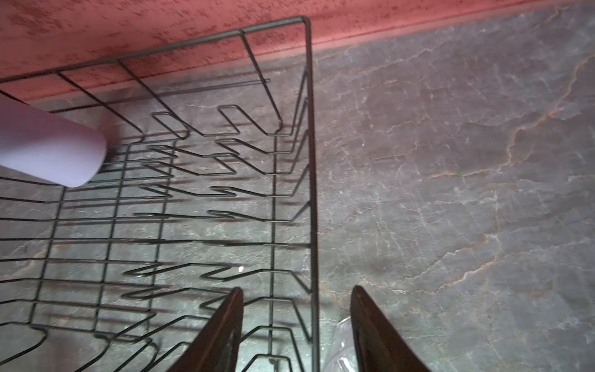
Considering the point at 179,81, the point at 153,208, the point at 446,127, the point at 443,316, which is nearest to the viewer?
the point at 443,316

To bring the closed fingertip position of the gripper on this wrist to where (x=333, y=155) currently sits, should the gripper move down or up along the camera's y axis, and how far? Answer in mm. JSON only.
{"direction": "up", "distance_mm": 81}

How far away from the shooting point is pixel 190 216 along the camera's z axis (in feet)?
0.863

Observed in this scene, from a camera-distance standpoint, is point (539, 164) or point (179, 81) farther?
point (179, 81)

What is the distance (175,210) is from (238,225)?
9.8 cm

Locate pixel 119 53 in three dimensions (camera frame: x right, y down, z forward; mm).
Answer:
(-284, -195, 340)

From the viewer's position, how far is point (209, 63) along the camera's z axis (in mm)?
363

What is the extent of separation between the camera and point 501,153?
0.226 m

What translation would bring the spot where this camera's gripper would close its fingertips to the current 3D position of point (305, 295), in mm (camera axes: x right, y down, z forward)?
(14, 70, 140)

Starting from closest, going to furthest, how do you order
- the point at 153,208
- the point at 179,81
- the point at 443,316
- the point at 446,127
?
1. the point at 443,316
2. the point at 446,127
3. the point at 153,208
4. the point at 179,81

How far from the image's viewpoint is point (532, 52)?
0.243 meters

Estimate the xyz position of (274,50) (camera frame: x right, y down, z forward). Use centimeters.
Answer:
(-3.1, -19.6, 33.6)

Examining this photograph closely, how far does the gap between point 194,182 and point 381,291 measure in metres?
0.267

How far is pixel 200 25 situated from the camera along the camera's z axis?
0.972 ft

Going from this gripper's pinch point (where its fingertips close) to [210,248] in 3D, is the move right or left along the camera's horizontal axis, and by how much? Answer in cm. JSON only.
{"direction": "left", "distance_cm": 10.6}

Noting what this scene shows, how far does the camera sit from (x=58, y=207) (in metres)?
0.336

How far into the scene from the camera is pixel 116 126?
1.158 ft

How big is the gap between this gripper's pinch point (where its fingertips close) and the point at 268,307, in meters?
0.170

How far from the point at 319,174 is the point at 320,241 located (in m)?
0.076

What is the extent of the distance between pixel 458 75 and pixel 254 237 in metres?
0.312

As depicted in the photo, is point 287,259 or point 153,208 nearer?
point 287,259

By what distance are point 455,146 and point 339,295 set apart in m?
0.205

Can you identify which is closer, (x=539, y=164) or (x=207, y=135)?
(x=539, y=164)

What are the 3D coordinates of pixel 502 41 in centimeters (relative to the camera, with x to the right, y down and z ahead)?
(25.3, -15.8, 25.3)

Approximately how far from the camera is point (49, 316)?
0.968ft

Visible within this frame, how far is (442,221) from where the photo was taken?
0.223 m

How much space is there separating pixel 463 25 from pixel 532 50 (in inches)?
3.13
